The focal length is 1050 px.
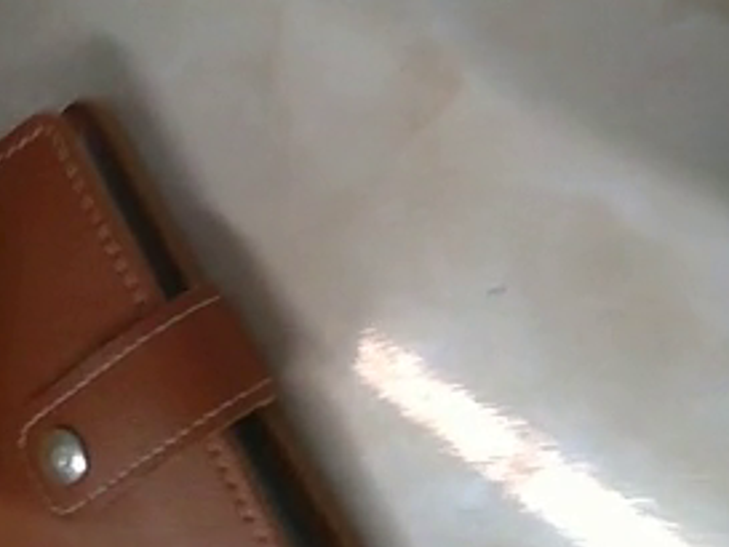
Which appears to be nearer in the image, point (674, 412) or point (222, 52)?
point (674, 412)

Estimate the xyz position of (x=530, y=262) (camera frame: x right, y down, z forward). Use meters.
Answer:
(0.024, -0.002, 0.155)

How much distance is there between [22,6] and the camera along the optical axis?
0.19m

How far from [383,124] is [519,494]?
0.06 m

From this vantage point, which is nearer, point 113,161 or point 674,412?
point 674,412

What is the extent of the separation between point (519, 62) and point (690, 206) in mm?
30

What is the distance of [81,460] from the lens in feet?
0.55

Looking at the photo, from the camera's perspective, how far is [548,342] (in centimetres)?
15.6

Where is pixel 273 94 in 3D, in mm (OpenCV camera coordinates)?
(-15, -29, 169)

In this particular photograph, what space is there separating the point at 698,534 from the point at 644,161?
0.05 metres

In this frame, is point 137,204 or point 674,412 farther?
point 137,204

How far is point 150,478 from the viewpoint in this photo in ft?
0.55

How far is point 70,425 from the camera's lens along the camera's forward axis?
0.552ft

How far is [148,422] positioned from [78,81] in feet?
0.22

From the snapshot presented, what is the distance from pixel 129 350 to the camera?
16.4 centimetres

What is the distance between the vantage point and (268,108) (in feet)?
0.56

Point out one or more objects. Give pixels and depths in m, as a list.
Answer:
- card holder [89,404]: 0.166 m

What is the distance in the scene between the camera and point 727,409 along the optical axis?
146 millimetres
